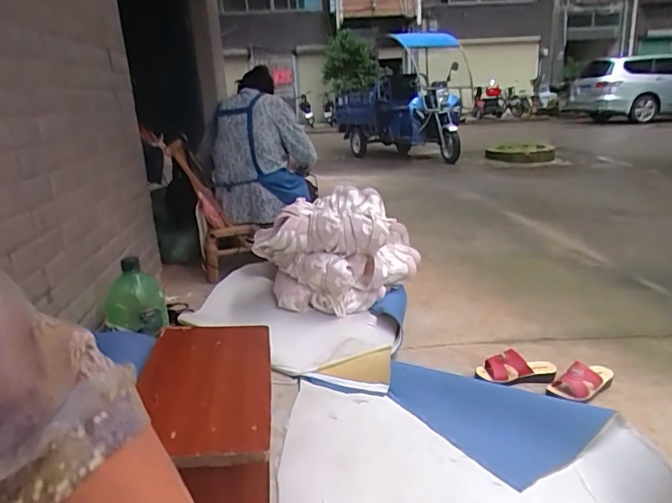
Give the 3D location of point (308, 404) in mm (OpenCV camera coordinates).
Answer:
(-69, 387, 1259)

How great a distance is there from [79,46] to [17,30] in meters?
0.131

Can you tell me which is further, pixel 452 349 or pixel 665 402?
pixel 452 349

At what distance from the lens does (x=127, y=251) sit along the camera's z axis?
1574 millimetres

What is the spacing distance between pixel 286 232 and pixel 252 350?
731 mm

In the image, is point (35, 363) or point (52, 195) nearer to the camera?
point (35, 363)

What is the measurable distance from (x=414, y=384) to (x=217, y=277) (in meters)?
1.063

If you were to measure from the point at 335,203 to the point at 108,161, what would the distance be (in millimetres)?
780

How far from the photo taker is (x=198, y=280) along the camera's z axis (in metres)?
2.140

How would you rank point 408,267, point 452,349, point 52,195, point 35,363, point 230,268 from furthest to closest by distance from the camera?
point 230,268
point 408,267
point 452,349
point 52,195
point 35,363

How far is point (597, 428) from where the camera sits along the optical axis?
1095mm

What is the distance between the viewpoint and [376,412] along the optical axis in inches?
48.36

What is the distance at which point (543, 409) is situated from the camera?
3.886 ft

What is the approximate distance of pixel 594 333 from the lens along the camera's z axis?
1.540m

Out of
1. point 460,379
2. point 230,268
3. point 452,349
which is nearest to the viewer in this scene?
point 460,379

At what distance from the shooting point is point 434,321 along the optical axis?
1.647 meters

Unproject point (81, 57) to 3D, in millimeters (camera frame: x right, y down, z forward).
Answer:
(-653, -497, 1280)

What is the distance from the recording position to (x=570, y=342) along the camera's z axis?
1528mm

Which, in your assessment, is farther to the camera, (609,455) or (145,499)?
(609,455)

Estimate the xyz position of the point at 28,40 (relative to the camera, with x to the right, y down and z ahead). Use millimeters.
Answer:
(-722, -494, 1170)

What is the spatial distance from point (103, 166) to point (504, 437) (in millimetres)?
1301

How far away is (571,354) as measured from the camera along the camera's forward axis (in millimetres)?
1489

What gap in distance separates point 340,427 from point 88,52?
3.775 feet
